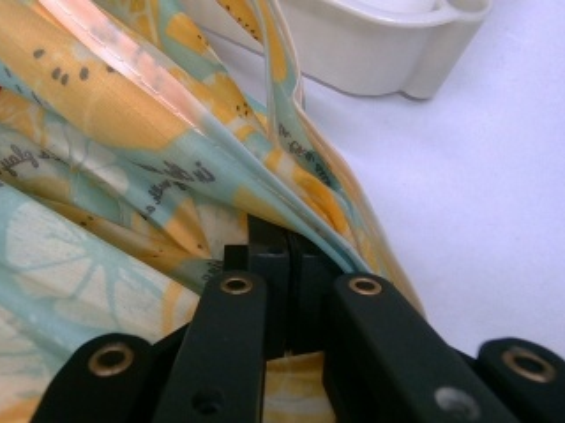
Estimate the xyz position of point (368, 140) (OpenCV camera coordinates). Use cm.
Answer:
(3.1, -2.6, 14.4)

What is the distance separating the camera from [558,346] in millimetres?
119

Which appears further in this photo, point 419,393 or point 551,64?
point 551,64

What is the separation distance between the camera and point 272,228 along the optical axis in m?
0.09

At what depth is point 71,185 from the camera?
110 mm

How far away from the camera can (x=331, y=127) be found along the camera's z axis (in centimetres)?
14.5

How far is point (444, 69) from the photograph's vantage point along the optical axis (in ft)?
0.45

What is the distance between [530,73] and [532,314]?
0.10 metres

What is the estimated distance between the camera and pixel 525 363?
0.06 m

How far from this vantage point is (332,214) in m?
0.09

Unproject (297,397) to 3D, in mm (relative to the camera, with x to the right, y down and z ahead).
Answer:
(3, 41, 84)

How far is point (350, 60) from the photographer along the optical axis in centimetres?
13.5

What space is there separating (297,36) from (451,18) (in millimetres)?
48

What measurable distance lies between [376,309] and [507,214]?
0.301 feet

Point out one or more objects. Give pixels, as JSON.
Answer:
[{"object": "fabric", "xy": [138, 177]}]

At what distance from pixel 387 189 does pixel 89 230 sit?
9.7 cm

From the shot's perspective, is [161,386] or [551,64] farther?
[551,64]

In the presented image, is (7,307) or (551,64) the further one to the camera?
(551,64)
